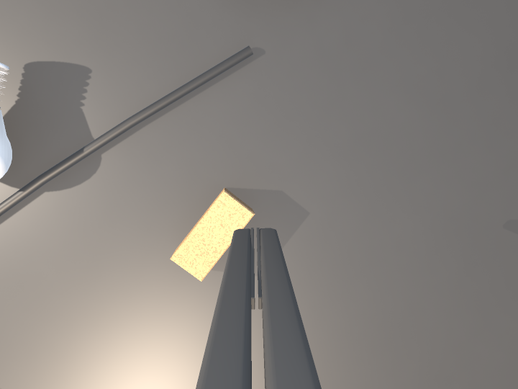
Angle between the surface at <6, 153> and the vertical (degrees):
7°
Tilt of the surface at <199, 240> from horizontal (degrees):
0°
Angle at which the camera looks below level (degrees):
83°
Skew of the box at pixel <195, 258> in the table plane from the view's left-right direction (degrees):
51°
